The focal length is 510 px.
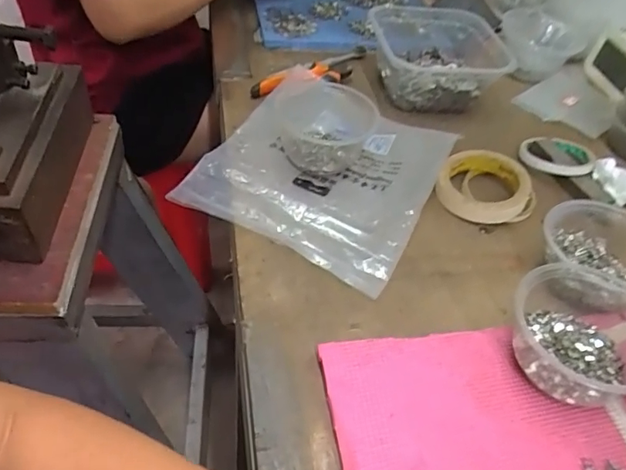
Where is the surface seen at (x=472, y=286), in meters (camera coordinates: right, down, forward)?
(0.154, 0.050, 0.492)

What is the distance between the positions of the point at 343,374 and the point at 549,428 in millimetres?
161

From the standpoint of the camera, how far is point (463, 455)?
365mm

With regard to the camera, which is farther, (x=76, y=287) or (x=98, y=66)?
(x=98, y=66)

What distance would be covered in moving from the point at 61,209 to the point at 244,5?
0.432 meters

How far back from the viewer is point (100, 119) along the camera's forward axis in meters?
0.638

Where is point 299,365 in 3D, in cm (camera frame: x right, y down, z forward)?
(-1.1, 10.5, 41.0)

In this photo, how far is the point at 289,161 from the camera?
1.882ft

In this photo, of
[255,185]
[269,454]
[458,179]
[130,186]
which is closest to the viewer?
[269,454]

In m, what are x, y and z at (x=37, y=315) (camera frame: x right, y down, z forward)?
(-0.257, 0.074, 0.472)

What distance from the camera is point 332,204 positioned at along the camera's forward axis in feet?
1.766

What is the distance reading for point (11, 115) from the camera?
0.490 metres

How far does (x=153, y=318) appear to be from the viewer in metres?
1.039

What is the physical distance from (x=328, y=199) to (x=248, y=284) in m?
0.142

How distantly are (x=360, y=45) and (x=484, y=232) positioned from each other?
1.197 feet

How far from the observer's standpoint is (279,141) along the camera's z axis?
1.969 feet

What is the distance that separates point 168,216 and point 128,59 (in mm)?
392

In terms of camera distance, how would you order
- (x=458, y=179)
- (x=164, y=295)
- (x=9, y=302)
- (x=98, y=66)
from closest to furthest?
1. (x=9, y=302)
2. (x=458, y=179)
3. (x=98, y=66)
4. (x=164, y=295)

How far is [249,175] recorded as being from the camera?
21.26 inches

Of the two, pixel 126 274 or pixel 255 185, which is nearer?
pixel 255 185

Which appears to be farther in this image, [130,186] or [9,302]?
[130,186]

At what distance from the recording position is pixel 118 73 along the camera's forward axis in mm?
839

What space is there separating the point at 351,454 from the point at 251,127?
0.375m
